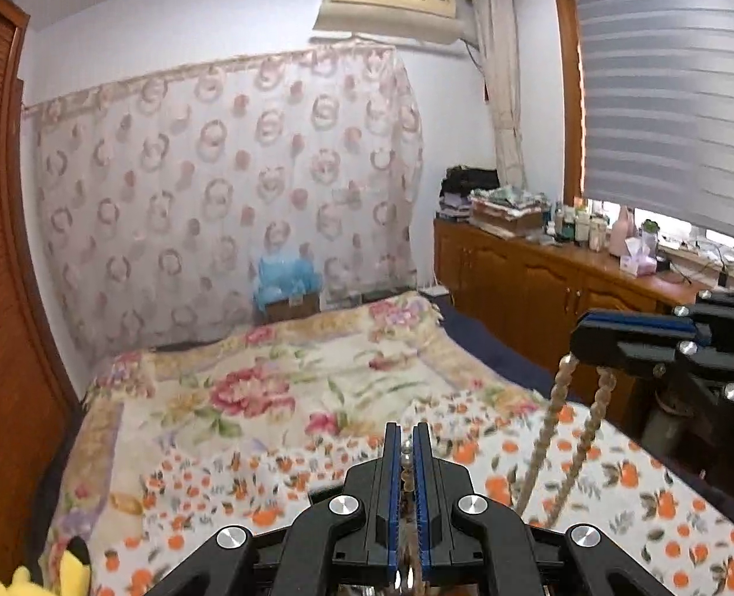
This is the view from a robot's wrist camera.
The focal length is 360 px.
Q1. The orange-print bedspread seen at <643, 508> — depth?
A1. 26.5 cm

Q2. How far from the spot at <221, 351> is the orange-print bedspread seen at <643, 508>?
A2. 132.7 cm

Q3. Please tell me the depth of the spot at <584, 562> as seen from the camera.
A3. 4.6 cm

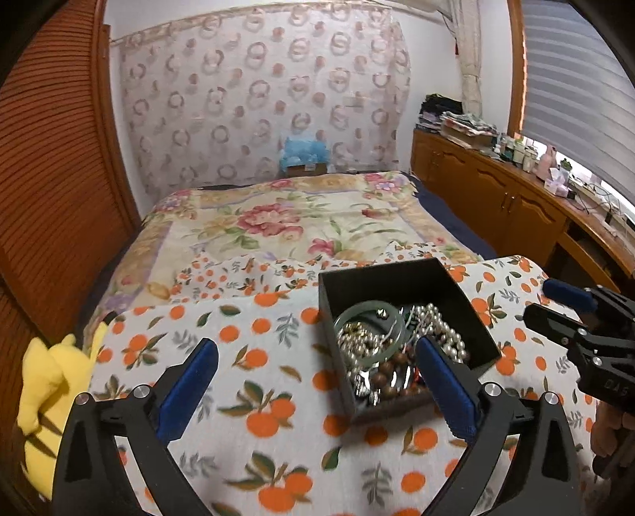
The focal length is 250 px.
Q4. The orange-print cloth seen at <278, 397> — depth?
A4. 18.3 cm

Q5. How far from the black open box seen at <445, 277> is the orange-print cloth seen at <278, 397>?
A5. 19.4 cm

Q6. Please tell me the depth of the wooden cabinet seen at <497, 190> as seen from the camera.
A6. 114.9 cm

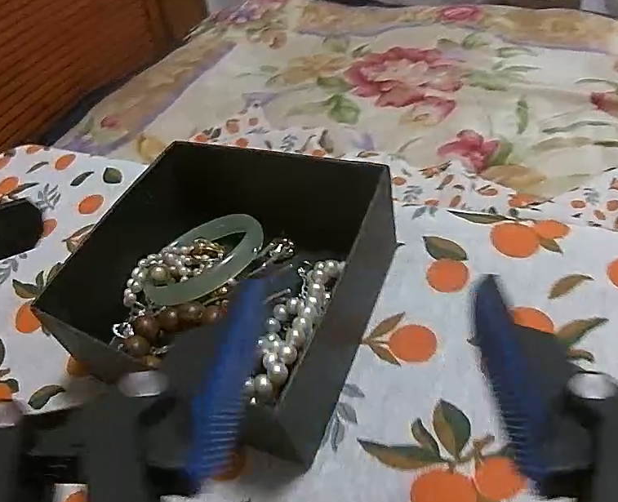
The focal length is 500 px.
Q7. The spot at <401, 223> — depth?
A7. 27.7 cm

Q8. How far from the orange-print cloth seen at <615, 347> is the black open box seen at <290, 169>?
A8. 17.9 cm

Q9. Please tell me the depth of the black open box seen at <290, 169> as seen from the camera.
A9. 24.8 cm

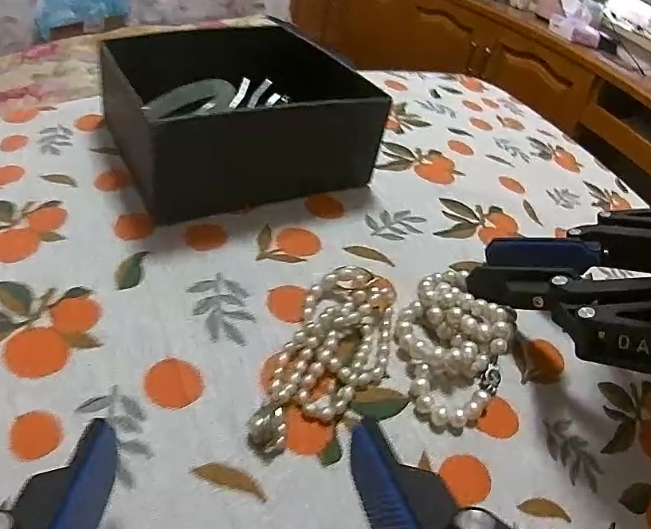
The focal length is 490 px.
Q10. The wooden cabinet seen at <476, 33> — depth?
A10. 141.3 cm

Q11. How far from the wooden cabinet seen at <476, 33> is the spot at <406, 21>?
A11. 32.2 cm

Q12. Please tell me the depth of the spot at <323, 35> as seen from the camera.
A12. 207.0 cm

